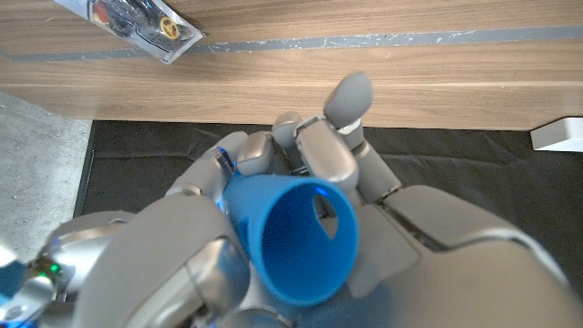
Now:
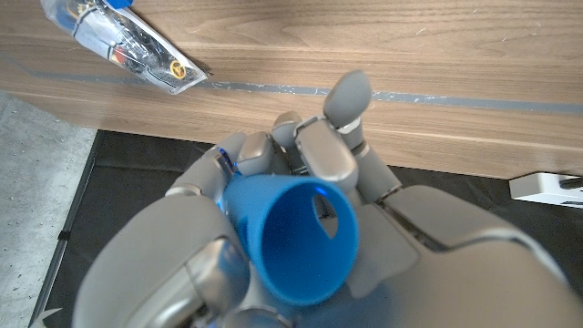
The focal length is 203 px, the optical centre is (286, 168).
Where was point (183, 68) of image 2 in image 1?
[175, 27]
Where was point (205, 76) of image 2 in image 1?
[200, 35]
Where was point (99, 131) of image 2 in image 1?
[94, 122]
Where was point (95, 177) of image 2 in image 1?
[96, 169]
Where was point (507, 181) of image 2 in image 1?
[529, 132]
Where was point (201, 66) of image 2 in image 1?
[195, 23]
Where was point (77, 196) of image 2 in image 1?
[81, 190]
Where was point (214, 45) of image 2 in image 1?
out of view
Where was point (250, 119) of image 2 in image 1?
[252, 88]
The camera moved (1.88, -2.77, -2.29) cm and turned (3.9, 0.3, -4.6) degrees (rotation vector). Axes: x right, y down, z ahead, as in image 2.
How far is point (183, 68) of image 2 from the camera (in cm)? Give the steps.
Same point in image 1: (175, 27)
Lens distortion: small, but non-square pixels can throw off triangulation
Depth by eye ~ 29.9 cm
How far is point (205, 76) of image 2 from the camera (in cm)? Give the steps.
Same point in image 1: (200, 35)
Lens distortion: small, but non-square pixels can throw off triangulation
Depth by eye ~ 31.3 cm
